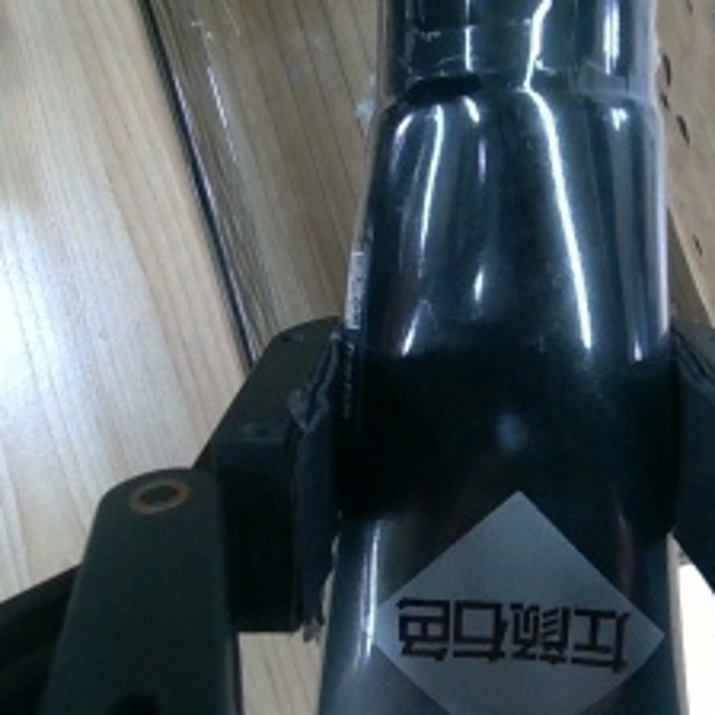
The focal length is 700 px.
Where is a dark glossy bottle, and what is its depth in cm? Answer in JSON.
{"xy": [499, 614], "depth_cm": 8.0}
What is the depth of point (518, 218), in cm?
8.2
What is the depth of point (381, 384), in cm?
8.6
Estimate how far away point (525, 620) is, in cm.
8.0
